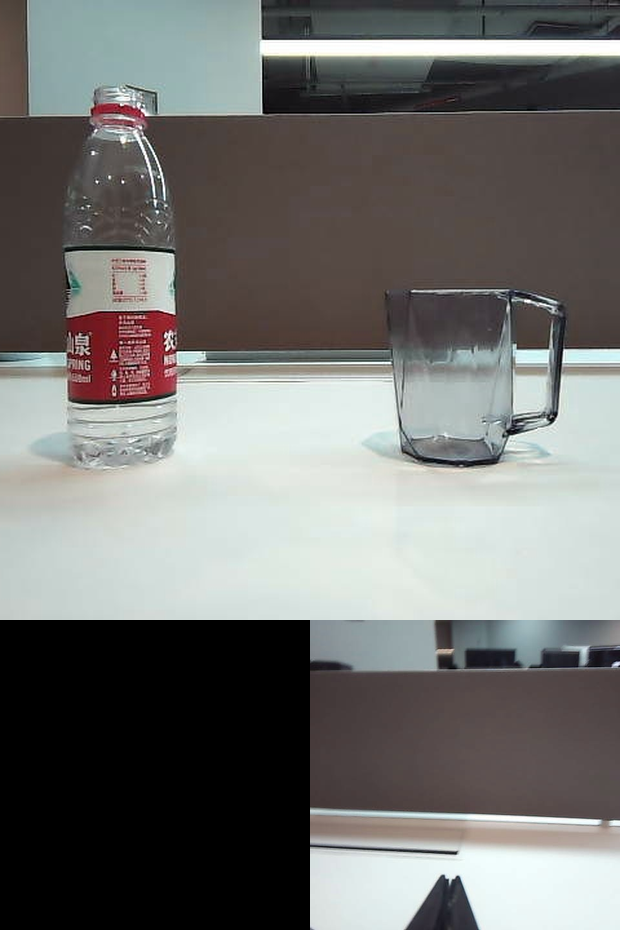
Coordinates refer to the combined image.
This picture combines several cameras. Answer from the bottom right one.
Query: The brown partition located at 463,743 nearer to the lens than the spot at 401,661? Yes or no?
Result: yes
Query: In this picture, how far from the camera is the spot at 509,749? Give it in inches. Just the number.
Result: 23.3
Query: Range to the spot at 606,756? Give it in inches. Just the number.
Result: 22.3
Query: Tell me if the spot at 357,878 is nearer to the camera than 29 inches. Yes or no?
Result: yes
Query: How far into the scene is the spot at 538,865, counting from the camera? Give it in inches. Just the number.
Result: 21.0
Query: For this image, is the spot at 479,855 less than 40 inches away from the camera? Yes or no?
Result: yes
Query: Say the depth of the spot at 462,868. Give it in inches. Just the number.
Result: 21.1
